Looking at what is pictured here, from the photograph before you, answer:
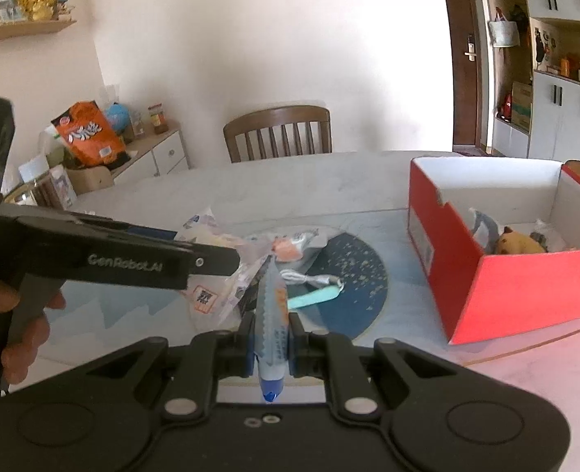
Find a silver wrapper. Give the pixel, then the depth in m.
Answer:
(310, 248), 0.396 m

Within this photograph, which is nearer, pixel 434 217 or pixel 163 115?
pixel 434 217

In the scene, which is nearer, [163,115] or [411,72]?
[411,72]

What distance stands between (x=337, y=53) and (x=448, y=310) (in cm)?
121.2

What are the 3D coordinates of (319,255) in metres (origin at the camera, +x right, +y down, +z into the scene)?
(0.039, 0.025, 0.408)

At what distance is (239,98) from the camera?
1262 mm

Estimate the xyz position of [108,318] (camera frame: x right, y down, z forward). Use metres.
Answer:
(-0.242, 0.109, 0.347)

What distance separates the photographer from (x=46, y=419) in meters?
0.036

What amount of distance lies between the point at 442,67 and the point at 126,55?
1.467 metres

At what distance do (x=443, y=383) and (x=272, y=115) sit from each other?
129.7 cm

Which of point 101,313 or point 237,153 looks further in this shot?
point 237,153

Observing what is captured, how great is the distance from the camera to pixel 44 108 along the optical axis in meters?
0.812

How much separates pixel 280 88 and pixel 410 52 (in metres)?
0.608

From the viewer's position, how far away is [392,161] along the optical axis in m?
0.654

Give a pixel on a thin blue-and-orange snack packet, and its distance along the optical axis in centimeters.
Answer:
[275,320], 12.2 centimeters

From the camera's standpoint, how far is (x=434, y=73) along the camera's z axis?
112.5cm

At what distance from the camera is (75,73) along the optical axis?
964 millimetres

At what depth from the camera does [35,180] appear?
455 millimetres

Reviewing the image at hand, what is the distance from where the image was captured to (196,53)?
3.727 ft
